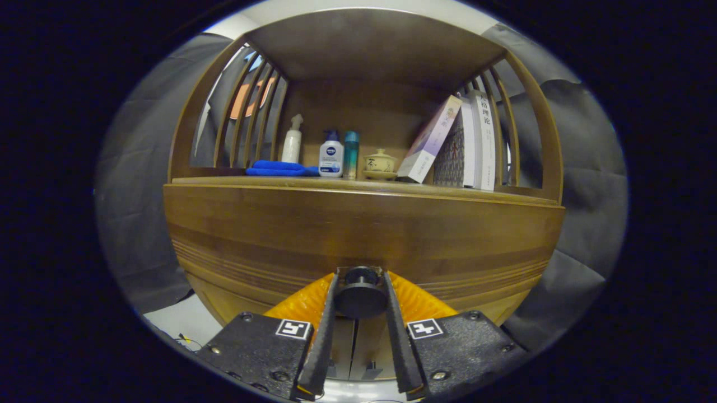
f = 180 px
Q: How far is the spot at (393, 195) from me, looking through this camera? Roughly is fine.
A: 5 inches
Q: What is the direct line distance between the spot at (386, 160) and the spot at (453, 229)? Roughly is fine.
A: 12 inches
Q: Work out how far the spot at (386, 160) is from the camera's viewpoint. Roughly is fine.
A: 15 inches
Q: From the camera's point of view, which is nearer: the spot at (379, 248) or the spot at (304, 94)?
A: the spot at (379, 248)
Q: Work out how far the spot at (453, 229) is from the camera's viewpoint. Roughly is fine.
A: 5 inches
